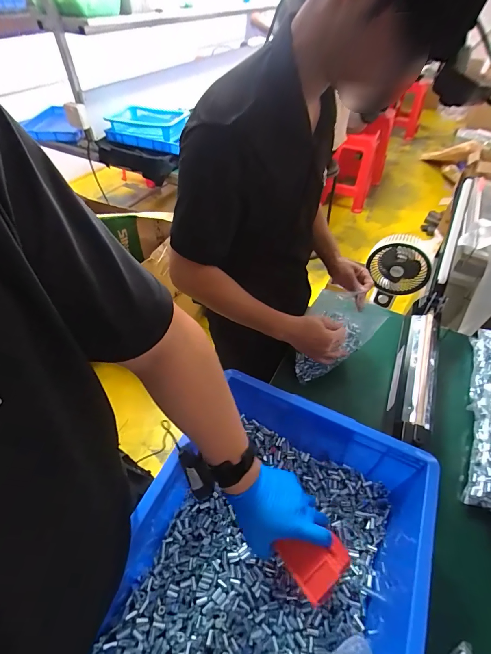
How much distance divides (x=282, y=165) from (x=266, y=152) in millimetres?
62

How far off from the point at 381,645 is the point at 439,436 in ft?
1.419

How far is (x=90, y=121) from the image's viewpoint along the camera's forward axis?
138.1 cm

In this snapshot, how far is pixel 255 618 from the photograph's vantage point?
0.465 metres

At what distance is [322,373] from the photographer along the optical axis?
75.1 cm

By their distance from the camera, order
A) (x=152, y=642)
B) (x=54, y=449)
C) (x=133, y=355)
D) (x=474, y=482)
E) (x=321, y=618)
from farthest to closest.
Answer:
(x=474, y=482)
(x=321, y=618)
(x=152, y=642)
(x=54, y=449)
(x=133, y=355)

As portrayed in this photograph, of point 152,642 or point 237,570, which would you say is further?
point 237,570

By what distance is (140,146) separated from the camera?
1.371 metres

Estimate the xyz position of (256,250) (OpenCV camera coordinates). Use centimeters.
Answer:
(2.1, -14.5, 61.2)

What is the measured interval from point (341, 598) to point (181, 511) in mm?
268

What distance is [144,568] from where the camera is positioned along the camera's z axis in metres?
0.466

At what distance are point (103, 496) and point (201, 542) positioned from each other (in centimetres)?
22.8

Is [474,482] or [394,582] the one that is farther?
[474,482]

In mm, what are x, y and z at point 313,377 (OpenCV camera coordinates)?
(160, 118, 759)

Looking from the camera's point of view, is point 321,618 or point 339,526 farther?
point 339,526

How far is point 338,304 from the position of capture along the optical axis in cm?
97.5

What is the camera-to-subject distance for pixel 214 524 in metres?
0.534

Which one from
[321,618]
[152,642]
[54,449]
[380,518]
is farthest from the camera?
[380,518]

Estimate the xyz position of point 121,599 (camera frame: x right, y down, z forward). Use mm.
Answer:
(-166, 366, 437)

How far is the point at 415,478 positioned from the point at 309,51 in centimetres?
76.4

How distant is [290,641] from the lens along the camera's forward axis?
44.8 cm

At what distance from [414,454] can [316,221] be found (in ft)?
1.575

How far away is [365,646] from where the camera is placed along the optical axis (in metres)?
0.435
